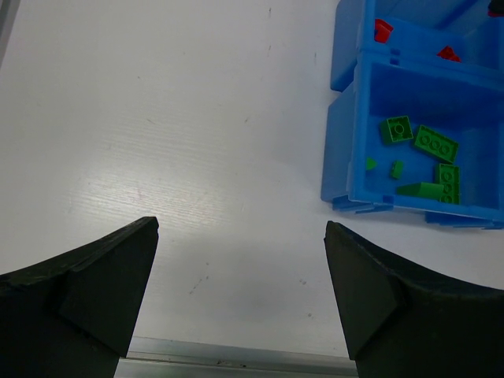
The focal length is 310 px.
(1) Choose right or left: which way should the green lego at pixel <429, 141> move to be centred horizontally in this photo?
A: right
B: left
Solution: B
(2) Moving the gripper 5 inches ahead, are its fingertips left short of the green lego at pixel <429, 141>?
A: No
B: Yes
Solution: B
(3) Gripper fingertips to the green brick at pixel <429, 190>, straight line: more than 20 inches?
A: No
B: Yes
Solution: A
